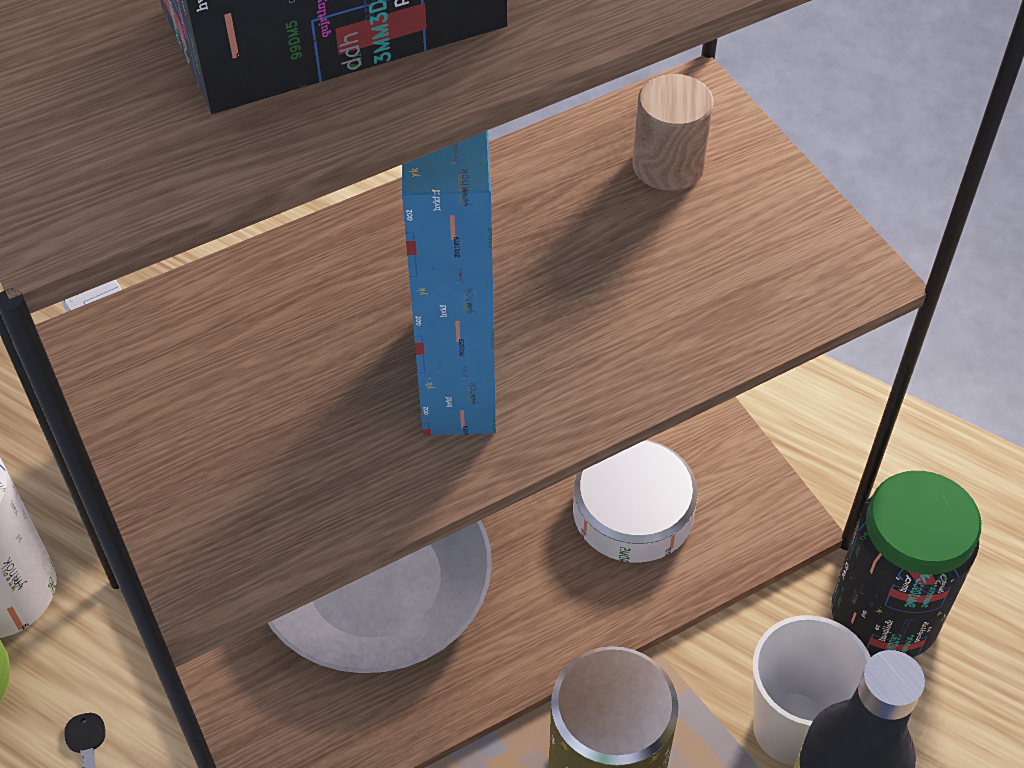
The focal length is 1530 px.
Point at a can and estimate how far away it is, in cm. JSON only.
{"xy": [636, 503], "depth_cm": 104.4}
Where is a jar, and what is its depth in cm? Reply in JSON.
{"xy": [907, 562], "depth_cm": 92.4}
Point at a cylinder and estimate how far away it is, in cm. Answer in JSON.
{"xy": [672, 131], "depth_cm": 85.6}
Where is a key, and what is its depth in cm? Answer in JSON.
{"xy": [85, 736], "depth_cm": 99.0}
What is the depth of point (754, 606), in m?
1.048
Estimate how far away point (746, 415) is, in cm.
113.0
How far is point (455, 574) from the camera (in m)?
1.042
